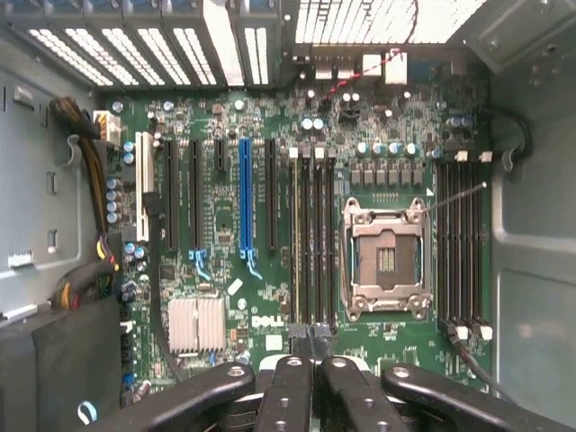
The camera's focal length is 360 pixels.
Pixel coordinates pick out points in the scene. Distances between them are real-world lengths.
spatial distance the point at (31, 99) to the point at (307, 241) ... 21.0 centimetres
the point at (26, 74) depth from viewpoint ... 20.9 centimetres
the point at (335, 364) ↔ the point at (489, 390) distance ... 27.1 centimetres
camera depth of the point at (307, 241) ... 29.4 centimetres
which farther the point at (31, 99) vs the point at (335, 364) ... the point at (31, 99)
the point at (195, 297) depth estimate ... 29.4 centimetres
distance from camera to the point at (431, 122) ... 29.9 centimetres
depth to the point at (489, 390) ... 30.4 centimetres
